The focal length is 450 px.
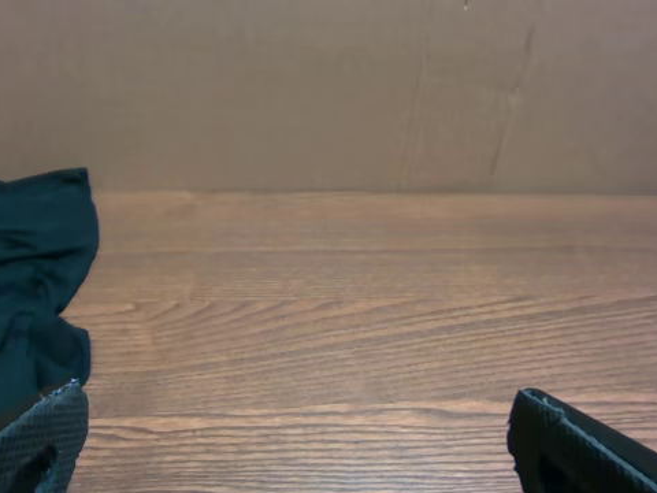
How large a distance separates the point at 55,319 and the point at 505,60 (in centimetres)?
59.3

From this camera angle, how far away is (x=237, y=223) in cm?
52.8

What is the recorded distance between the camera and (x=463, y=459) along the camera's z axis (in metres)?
0.280

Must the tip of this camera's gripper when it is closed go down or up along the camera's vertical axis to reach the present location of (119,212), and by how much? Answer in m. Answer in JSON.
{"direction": "up", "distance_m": 0.075}

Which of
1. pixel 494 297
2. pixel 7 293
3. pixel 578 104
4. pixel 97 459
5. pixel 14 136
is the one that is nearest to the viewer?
pixel 97 459

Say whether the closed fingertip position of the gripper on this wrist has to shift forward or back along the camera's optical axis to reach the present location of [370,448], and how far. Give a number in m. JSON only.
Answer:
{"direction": "forward", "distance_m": 0.185}

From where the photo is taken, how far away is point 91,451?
257 mm

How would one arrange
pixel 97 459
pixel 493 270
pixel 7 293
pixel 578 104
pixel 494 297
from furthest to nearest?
1. pixel 578 104
2. pixel 493 270
3. pixel 494 297
4. pixel 7 293
5. pixel 97 459

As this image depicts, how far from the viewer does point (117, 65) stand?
0.507 meters

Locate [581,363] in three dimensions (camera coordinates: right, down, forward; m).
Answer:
(0.204, 0.095, 0.369)

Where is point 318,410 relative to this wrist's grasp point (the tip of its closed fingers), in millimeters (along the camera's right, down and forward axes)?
(-1, 77, 207)

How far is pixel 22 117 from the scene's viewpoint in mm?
518

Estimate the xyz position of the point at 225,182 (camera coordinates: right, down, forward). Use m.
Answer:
(-0.143, -0.088, 0.607)

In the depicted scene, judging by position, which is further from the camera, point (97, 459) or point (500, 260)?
point (500, 260)

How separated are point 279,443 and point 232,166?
40.7 centimetres

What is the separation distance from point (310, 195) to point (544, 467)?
55.1 cm

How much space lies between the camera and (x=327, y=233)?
0.526m

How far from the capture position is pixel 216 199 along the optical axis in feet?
1.923

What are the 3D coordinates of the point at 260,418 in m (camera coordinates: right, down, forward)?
(-0.045, 0.114, 0.292)

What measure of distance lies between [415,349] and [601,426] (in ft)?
0.964

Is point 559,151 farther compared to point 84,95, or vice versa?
point 559,151

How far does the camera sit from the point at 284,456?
0.881 ft

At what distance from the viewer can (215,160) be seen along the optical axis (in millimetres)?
589

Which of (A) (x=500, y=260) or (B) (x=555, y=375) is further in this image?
(A) (x=500, y=260)

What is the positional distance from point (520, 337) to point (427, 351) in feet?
0.291

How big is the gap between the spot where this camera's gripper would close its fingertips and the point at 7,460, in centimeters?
5.2

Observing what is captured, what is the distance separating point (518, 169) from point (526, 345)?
14.90 inches
